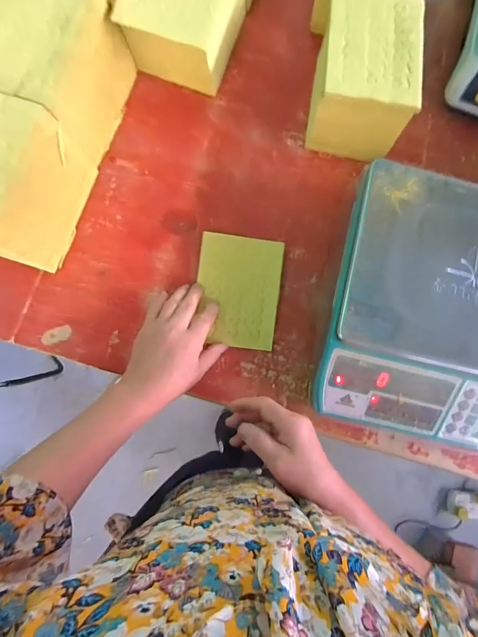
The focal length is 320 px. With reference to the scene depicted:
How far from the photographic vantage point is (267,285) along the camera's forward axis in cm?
46.2

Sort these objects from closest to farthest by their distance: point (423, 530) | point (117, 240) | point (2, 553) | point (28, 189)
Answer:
point (2, 553) → point (28, 189) → point (117, 240) → point (423, 530)

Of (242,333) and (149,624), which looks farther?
(242,333)

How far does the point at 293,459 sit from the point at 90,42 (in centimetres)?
52.6

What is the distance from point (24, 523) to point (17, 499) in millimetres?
22

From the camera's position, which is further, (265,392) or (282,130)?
(282,130)

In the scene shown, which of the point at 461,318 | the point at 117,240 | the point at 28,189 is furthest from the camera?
the point at 117,240

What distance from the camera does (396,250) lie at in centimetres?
36.8

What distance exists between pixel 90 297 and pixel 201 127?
0.974 feet

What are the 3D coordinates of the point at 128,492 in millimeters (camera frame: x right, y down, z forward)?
(-386, 633, 1183)

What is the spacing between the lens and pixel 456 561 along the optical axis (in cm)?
94.2

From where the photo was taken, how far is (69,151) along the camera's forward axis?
44.5cm

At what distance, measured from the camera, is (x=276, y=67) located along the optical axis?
1.748 ft

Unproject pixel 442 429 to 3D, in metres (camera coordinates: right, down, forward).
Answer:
(0.264, 0.143, 0.375)

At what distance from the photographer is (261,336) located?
450 millimetres

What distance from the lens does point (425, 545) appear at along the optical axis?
1147mm

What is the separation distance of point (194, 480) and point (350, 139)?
1.655 feet

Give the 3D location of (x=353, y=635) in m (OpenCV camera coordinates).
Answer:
(0.060, 0.164, 0.147)

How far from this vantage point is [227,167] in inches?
19.88

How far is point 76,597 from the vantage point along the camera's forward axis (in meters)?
0.188

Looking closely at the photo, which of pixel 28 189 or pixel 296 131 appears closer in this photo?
pixel 28 189

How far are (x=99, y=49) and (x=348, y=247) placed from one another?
388mm

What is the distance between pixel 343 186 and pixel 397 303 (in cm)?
21.8
